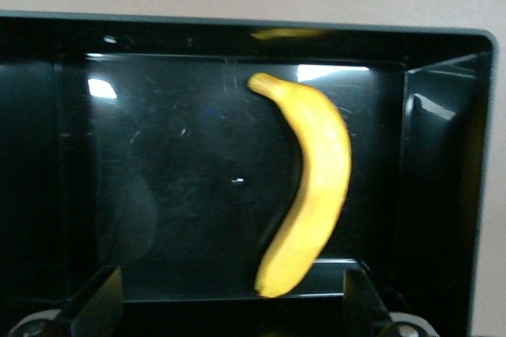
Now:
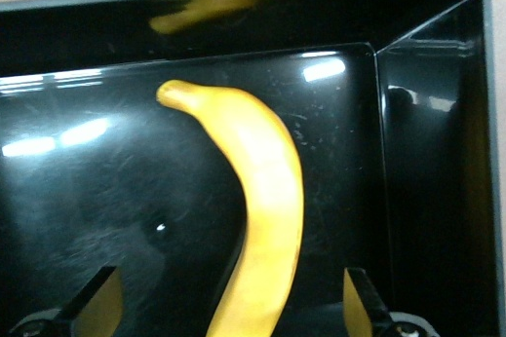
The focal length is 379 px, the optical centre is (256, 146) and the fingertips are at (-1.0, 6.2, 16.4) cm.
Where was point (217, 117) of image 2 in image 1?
[296, 105]
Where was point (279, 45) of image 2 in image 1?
[339, 57]
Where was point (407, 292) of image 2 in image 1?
[405, 251]
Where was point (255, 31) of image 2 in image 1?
[325, 47]
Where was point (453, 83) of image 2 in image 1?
[464, 103]
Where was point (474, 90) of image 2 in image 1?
[477, 110]
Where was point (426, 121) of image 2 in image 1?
[439, 126]
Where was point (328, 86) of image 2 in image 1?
[370, 90]
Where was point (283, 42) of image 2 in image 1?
[342, 55]
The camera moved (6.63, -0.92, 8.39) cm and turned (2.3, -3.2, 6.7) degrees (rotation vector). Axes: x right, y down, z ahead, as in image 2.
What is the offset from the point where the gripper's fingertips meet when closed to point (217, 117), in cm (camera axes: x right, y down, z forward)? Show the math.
Same point in image 1: (296, 105)
Lens distortion: small
Corrected for the turn = (296, 105) rotated by (-2.3, 3.2, -6.7) degrees = (313, 114)
Parallax in x = 313 - 217 = 96 px
Pixels from centre = 313 - 256 = 57 px
Depth = (focal length · move right - pixels from centre · move ahead) / parallax = (379 · 6.63 - 57 · 8.39) / 96 = (2512.77 - 478.23) / 96 = 2034.54 / 96 = 21.2 cm
Right of the camera = (x - centre x) · depth / focal length = (217 - 256) · 21.2 / 379 = -2.2 cm
Down from the camera = (y - centre y) · depth / focal length = (117 - 146) · 21.2 / 379 = -1.6 cm
From the fingertips = (right, down, depth) - fingertips = (-2.2, -1.6, 21.2) - (-1.0, 6.2, 16.4) = (-1.2, -7.8, 4.8) cm
If I closed now, would that point be between the fingertips? no
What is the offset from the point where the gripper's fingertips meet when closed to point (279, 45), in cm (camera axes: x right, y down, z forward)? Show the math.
Same point in image 1: (339, 57)
Lens distortion: small
Corrected for the turn = (339, 57) rotated by (-2.3, 3.2, -6.7) degrees = (350, 62)
Parallax in x = 350 - 279 = 71 px
Pixels from centre = 350 - 256 = 94 px
Depth = (focal length · move right - pixels from centre · move ahead) / parallax = (379 · 6.63 - 94 · 8.39) / 71 = (2512.77 - 788.66) / 71 = 1724.11 / 71 = 24.3 cm
Right of the camera = (x - centre x) · depth / focal length = (279 - 256) · 24.3 / 379 = 1.5 cm
Down from the camera = (y - centre y) · depth / focal length = (45 - 146) · 24.3 / 379 = -6.5 cm
From the fingertips = (right, down, depth) - fingertips = (1.5, -6.5, 24.3) - (-1.0, 6.2, 16.4) = (2.5, -12.7, 7.9) cm
If I closed now, would that point be between the fingertips? no
